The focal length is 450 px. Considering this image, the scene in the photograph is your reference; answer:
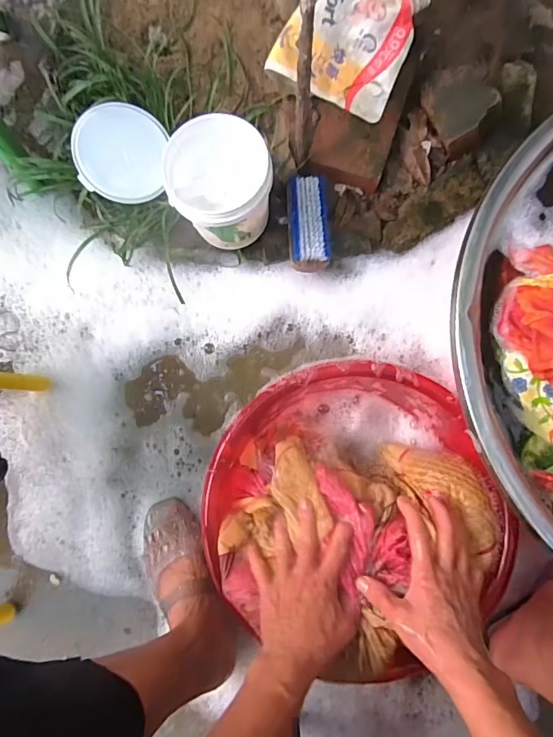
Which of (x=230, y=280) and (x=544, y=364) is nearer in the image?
(x=544, y=364)

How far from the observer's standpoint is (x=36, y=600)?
0.629 metres

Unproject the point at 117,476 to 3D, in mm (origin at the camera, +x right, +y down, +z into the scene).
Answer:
(-228, 155, 649)

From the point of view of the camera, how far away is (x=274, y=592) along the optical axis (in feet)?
1.549

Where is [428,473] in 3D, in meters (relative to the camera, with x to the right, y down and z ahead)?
(0.183, 0.126, 0.542)

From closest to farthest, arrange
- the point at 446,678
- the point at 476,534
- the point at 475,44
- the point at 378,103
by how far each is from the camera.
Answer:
the point at 446,678 → the point at 476,534 → the point at 378,103 → the point at 475,44

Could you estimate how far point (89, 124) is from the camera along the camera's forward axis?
57.0cm

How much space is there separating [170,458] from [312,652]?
1.076ft

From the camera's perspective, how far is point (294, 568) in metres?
0.487

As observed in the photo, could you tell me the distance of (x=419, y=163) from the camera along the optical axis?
2.150 ft

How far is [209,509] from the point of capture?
1.744 feet

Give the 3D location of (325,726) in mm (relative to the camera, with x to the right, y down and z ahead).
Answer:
(65, 476, 600)

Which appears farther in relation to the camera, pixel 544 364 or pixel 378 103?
pixel 378 103

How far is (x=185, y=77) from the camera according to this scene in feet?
2.144

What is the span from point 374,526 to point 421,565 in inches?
2.63

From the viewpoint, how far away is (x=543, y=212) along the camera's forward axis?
1.723 ft

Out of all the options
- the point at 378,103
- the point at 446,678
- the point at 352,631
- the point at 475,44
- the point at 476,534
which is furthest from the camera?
the point at 475,44

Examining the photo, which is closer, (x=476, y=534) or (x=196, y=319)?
(x=476, y=534)

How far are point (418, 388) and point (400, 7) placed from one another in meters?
0.485

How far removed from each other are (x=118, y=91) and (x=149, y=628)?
728 millimetres

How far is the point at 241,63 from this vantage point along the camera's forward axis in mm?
644

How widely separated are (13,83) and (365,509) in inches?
32.79

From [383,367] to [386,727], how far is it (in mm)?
482
